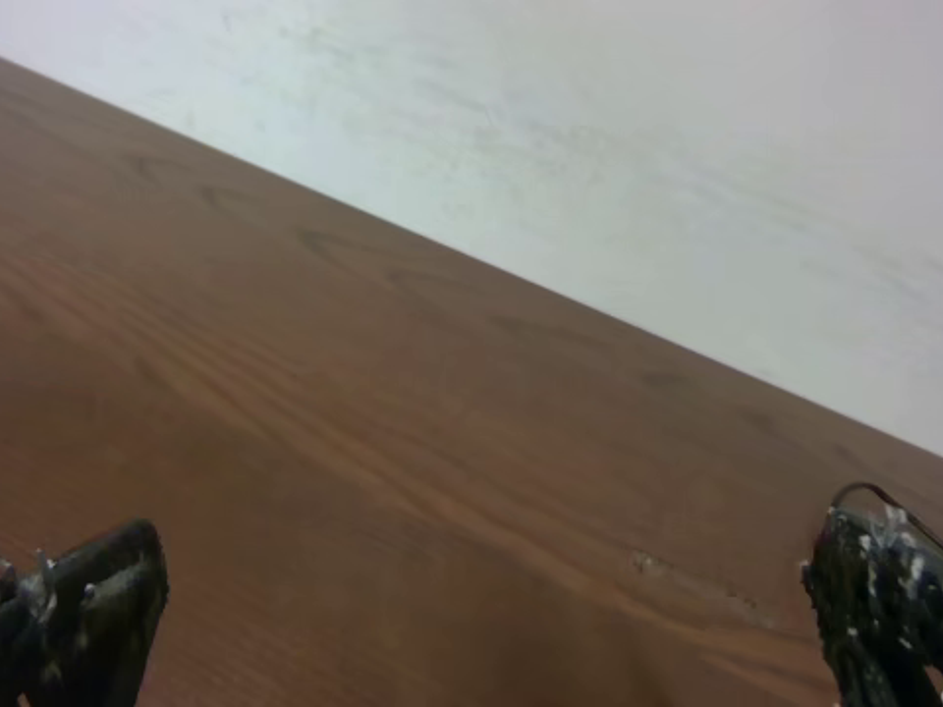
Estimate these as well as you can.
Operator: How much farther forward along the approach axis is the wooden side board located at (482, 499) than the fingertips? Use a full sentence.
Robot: Only counting the approach direction, the wooden side board located at (482, 499) is forward of the fingertip plane by 22.1 cm.
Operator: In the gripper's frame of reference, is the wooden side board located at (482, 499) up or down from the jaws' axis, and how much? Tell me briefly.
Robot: The gripper should go 15.5 cm down.
